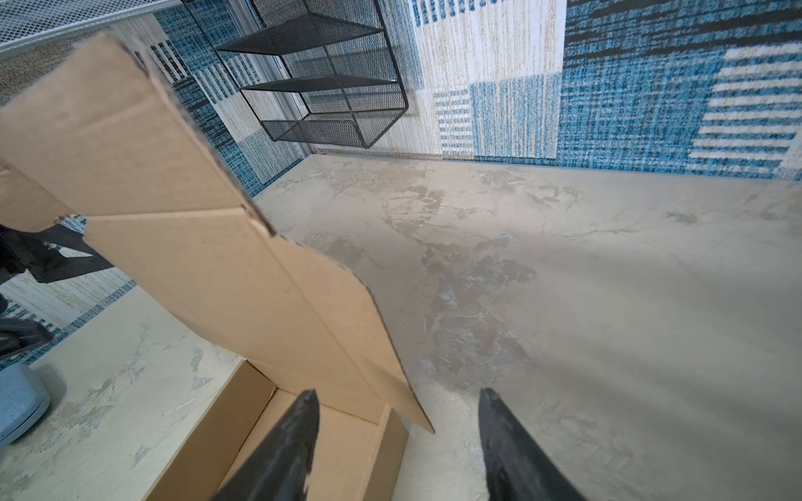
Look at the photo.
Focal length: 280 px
In the left-right direction, how far is the plain brown corrugated cardboard box @ (104, 153) from the fingers (centimetres)? Left by 9.8 cm.
In the wrist-mounted camera's picture, how far above or below the tool's aim does the plain brown corrugated cardboard box @ (104, 153) appear (centimetres)? Up by 7.2 cm.
